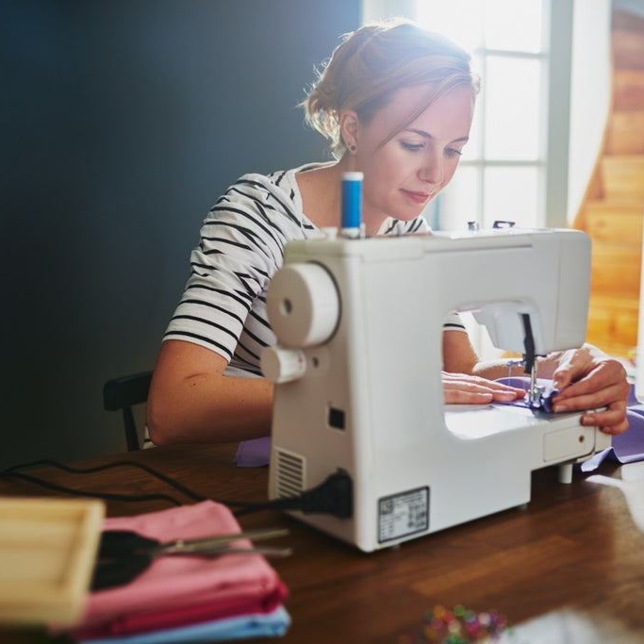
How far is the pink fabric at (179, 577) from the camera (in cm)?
73.0
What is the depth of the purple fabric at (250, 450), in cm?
121.9
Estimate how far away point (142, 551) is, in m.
0.799
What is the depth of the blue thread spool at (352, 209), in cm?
93.3
